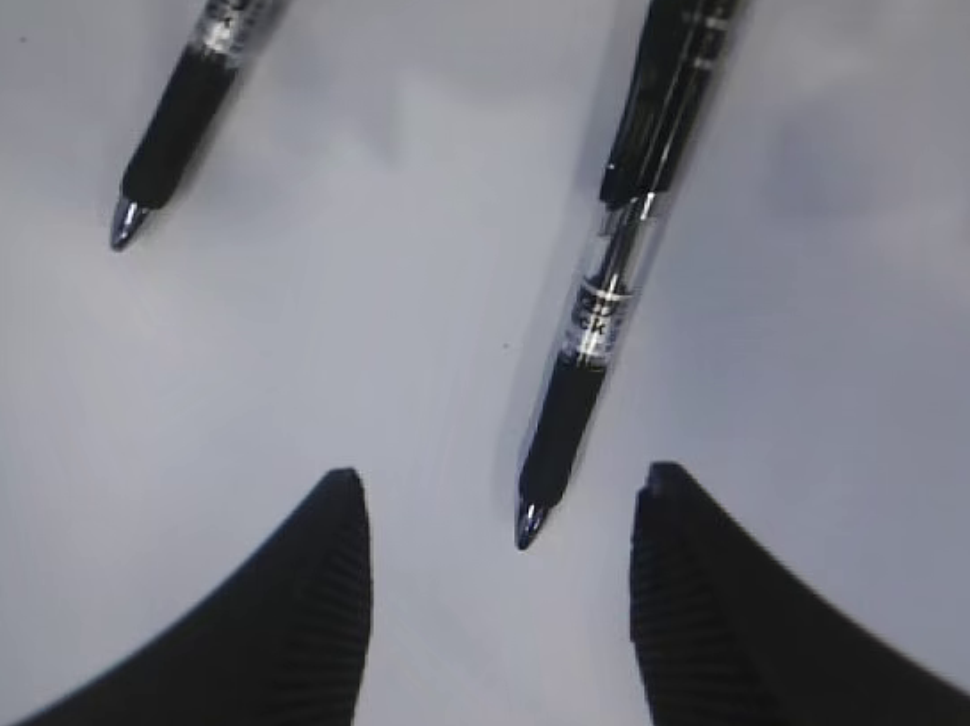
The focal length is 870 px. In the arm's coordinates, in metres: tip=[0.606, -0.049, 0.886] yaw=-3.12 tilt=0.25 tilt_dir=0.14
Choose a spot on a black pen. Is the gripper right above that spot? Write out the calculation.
Black pen: at (691, 8)
Spot straight below the gripper: (577, 270)
Error right in the image ≈ 0.018 m
Error up in the image ≈ 0.055 m
Image right, in the arm's axes = (cos(yaw), sin(yaw)) = (cos(-3.12), sin(-3.12)) = (-1.000, -0.022)
Image up, in the arm's axes = (-sin(yaw), cos(yaw)) = (0.022, -1.000)
Move = error right × image right + error up × image up = 0.018 × (-1.000, -0.022) + 0.055 × (0.022, -1.000) = (-0.017, -0.055) m
Goal = tip + move = (0.606, -0.049) + (-0.017, -0.055) = (0.589, -0.104) m
Length of the move = √((-0.017)² + (-0.055)²) = 0.058 m
Lined up (within 0.02 m)? 0.058 ≥ 0.02, so no
